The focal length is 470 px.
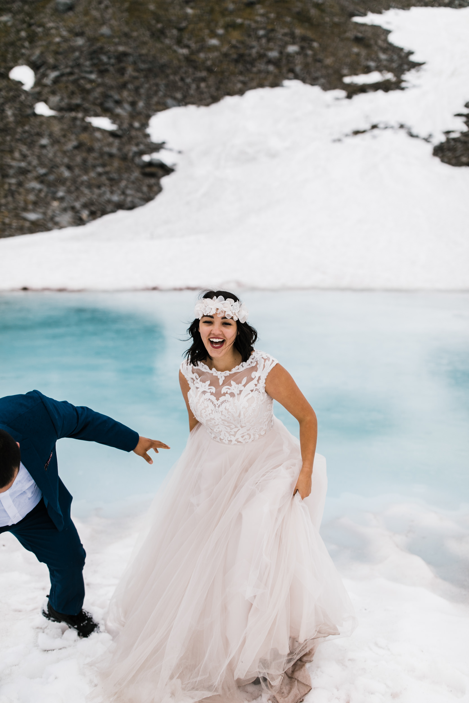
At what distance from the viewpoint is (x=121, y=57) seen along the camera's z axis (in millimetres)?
22984

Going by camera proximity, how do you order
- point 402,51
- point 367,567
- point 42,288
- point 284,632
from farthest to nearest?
point 402,51
point 42,288
point 367,567
point 284,632

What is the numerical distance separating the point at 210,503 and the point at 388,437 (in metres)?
3.93

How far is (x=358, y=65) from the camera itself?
2302 cm

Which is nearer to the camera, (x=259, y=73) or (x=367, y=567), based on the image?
(x=367, y=567)

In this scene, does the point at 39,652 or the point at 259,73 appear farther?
the point at 259,73

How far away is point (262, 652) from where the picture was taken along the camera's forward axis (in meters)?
1.98

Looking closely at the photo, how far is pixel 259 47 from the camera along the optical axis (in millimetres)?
24172

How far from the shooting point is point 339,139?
18.2 metres

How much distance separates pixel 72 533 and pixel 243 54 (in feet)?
88.8

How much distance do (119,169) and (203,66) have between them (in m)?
8.68

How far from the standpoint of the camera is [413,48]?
23.2 metres

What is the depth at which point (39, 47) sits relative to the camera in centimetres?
2261

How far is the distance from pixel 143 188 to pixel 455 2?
894 inches

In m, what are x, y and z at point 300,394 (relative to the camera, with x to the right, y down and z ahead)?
(0.32, 0.20, 2.24)

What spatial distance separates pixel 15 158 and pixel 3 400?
1924 cm

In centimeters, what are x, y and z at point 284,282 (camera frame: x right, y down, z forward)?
(132, -182, 1238)

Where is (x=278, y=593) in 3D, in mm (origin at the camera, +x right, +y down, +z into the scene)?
(183, 1005, 1950)

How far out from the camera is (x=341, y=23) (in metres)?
25.6

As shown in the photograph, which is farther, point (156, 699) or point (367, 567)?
point (367, 567)

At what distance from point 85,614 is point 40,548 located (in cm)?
61

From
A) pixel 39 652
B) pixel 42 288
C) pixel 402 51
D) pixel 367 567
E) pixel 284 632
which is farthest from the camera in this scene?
pixel 402 51

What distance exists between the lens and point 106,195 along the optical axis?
717 inches
